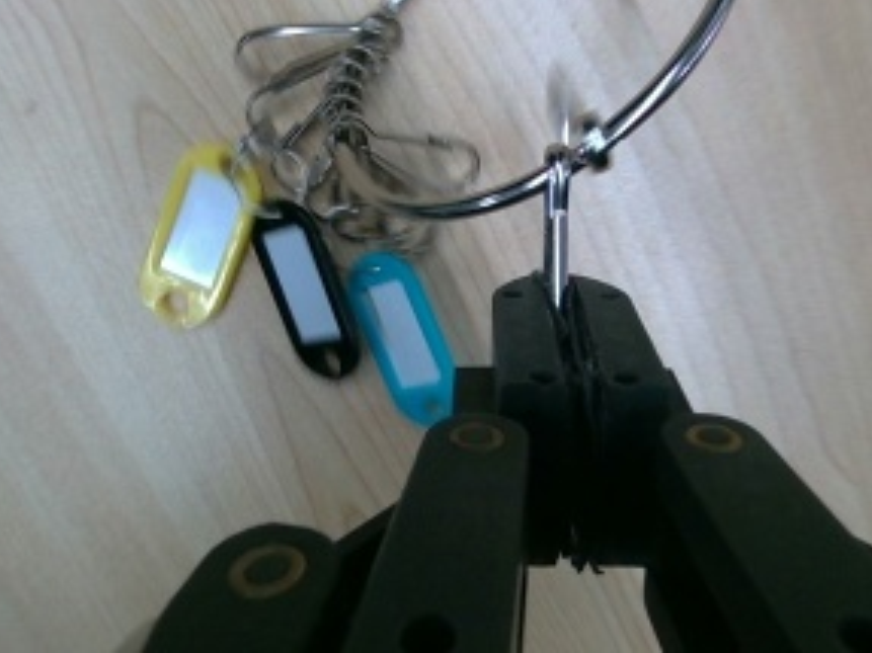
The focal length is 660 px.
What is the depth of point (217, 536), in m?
0.18
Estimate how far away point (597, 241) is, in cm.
17.1
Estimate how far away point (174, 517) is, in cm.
17.7
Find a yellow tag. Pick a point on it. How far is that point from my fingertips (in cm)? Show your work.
Where the fingertips would meet: at (549, 326), depth ≈ 11.2 cm
Yellow tag: at (214, 192), depth ≈ 16.1 cm
Ahead = object depth − fingertip depth = 16.1 − 11.2 = 4.9 cm
Right of the fingertips ≈ -7.8 cm
Down from the fingertips ≈ -3.0 cm
Distance = √(ahead² + right² + down²) = √(4.9² + (-7.8)² + (-3.0)²) = 9.7 cm
